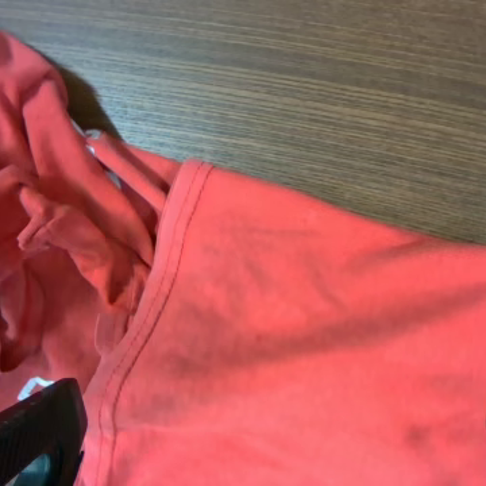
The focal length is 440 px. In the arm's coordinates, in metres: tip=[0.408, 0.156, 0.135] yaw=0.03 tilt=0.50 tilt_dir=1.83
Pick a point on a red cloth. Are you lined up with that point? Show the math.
Red cloth: pixel (286, 338)
Where the gripper would land: (327, 324)
Error right in the image: about -0.022 m
Error up in the image: about -0.008 m
Image right, in the arm's axes = (cos(yaw), sin(yaw)) = (cos(0.03), sin(0.03)) = (1.000, 0.030)
Image up, in the arm's axes = (-sin(yaw), cos(yaw)) = (-0.030, 1.000)
Move = error right * image right + error up * image up = -0.022 * (1.000, 0.030) + (-0.008) * (-0.030, 1.000) = (-0.022, -0.009) m
New position = tip + move = (0.408, 0.156) + (-0.022, -0.009) = (0.386, 0.147) m
Distance to move = sqrt((-0.022)^2 + (-0.009)^2) = 0.024 m
Lined up (within 0.02 m)? 0.024 >= 0.02, so no
